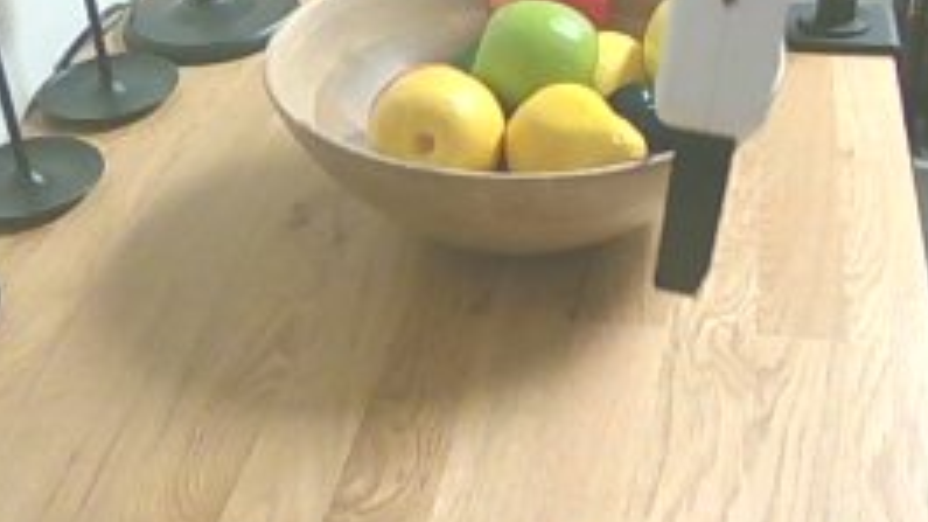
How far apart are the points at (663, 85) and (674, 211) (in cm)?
9.0
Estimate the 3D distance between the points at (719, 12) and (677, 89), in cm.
2.9
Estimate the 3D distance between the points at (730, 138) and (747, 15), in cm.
7.5
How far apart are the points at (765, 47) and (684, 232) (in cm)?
11.5
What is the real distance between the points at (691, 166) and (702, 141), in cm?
1.2
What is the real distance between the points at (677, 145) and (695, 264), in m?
0.058
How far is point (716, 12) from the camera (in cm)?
41.4
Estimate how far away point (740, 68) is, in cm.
41.9
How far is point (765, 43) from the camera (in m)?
0.414
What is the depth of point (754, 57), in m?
0.417
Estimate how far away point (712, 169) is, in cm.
48.7
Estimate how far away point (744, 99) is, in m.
0.423
